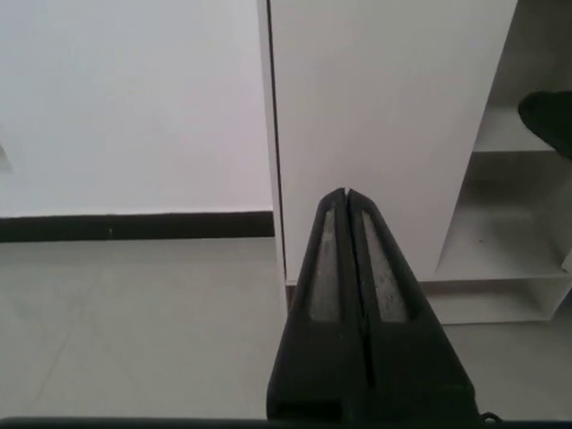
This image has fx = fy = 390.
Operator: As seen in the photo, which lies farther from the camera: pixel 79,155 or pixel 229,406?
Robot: Pixel 79,155 sits farther back.
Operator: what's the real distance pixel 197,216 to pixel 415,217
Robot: Estimated: 52.1 centimetres.
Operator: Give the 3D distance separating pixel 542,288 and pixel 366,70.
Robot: I get 63.8 centimetres.
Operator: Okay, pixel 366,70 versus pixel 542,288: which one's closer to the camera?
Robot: Pixel 366,70 is nearer.
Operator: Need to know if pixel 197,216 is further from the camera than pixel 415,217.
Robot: Yes
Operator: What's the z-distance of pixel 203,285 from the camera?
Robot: Roughly 86.0 centimetres from the viewpoint.
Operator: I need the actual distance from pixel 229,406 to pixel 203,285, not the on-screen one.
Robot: Around 27.2 centimetres, point to point.
